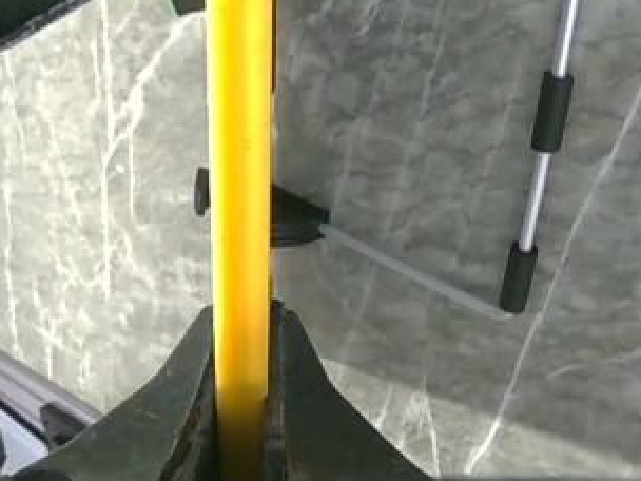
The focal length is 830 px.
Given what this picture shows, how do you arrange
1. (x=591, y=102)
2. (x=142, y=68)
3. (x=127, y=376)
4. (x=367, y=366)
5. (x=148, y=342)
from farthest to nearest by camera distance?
1. (x=127, y=376)
2. (x=148, y=342)
3. (x=142, y=68)
4. (x=367, y=366)
5. (x=591, y=102)

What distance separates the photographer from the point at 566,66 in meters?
0.275

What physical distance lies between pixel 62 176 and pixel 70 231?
1.63 inches

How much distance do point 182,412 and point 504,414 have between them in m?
0.278

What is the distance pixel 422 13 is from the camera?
30.7cm

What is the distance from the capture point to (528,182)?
0.303 m

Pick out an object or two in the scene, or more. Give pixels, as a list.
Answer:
- wire stand (553, 119)

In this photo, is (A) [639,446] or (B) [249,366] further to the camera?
(A) [639,446]

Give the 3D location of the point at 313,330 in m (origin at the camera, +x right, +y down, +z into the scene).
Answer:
(-0.004, 0.045, 0.421)

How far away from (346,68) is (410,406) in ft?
0.520

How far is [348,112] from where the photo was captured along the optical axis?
35.1cm

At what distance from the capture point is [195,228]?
0.462m

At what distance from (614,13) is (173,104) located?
0.803 ft

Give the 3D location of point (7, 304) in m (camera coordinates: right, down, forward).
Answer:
(-0.273, 0.056, 0.711)

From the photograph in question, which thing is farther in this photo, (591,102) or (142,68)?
(142,68)

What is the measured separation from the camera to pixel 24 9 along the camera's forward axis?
246 millimetres

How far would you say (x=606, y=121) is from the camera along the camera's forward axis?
274 mm

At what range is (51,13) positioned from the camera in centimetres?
24.4
